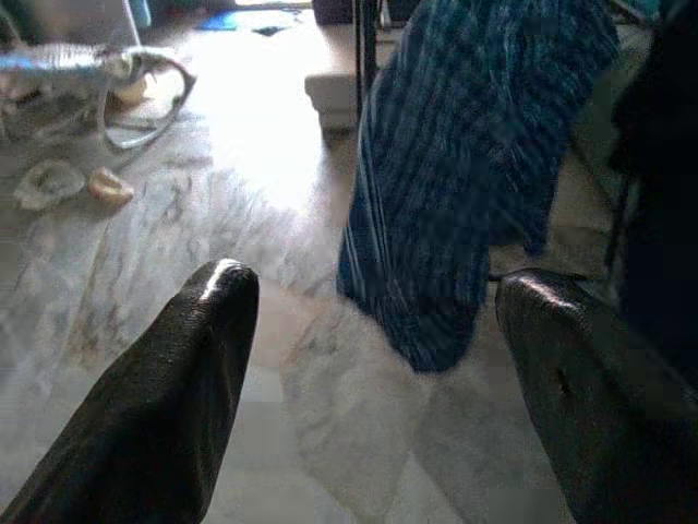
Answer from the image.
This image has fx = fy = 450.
Determine the additional camera distance of pixel <100, 168> over pixel <457, 188>. (Unit: cm) Digits only.
Answer:
87.5
Determine the additional camera distance of pixel <322, 180> over the plaid shirt @ <480, 164>. (Unit: cm) Digits only.
Answer:
86.4
Determine the additional camera distance of pixel <75, 270> over pixel <336, 373>. (Unit: cm) Digits only.
Answer:
17.4
